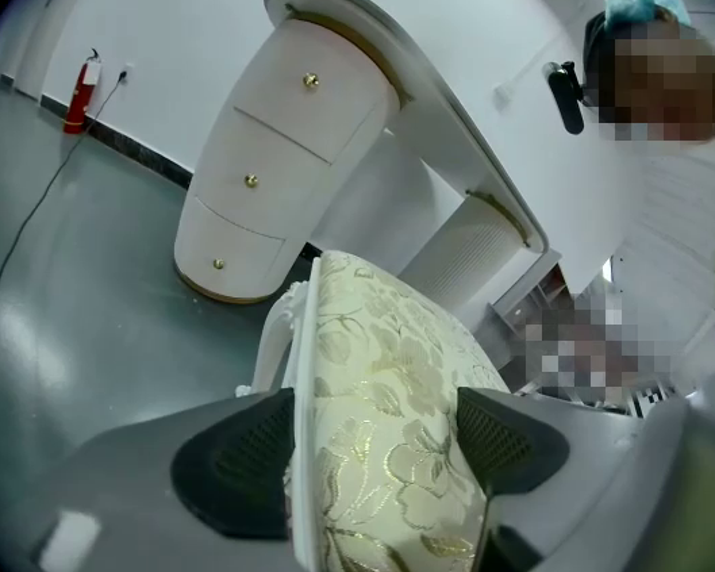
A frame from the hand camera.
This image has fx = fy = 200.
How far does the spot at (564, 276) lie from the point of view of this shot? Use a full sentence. The spot at (564, 276) appears at a camera distance of 116.1cm.
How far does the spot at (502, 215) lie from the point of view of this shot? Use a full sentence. The spot at (502, 215) appears at a camera distance of 56.7cm.
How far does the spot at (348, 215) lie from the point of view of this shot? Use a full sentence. The spot at (348, 215) appears at a camera distance of 100.1cm.
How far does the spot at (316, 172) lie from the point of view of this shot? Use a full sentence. The spot at (316, 172) appears at a camera distance of 43.8cm.
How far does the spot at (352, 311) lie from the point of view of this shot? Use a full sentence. The spot at (352, 311) appears at a camera distance of 11.1cm.
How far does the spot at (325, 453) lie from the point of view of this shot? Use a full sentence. The spot at (325, 453) appears at a camera distance of 6.1cm.
